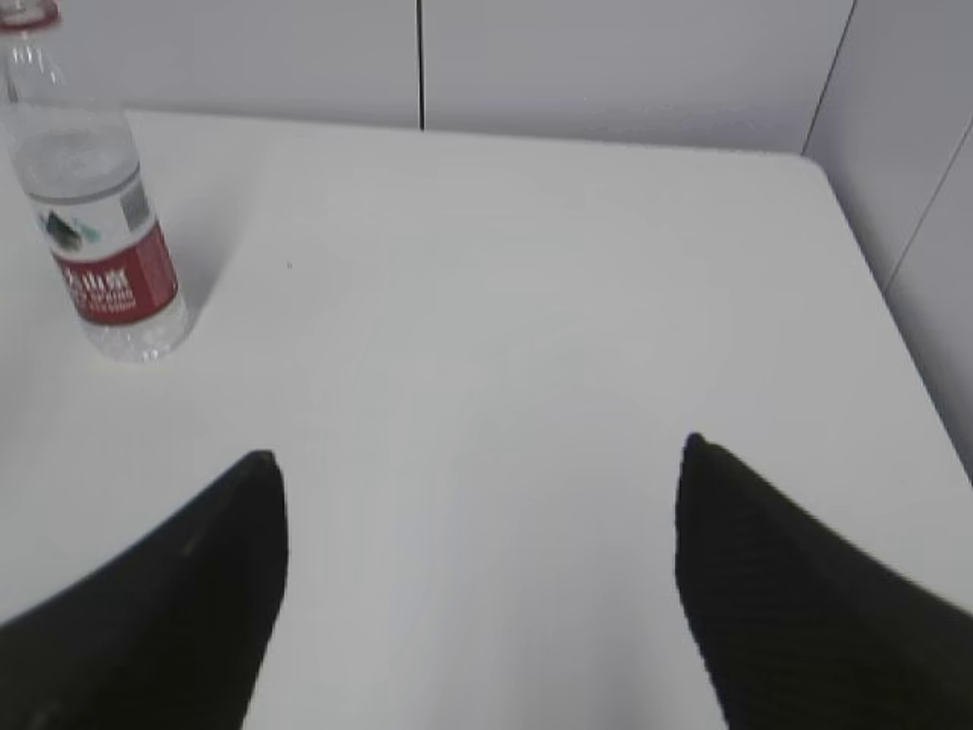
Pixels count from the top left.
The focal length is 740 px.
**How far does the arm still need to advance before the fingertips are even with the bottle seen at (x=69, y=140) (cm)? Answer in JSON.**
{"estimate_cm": 29.9}

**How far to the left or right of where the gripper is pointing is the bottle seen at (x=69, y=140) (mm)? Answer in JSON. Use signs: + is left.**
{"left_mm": 206}

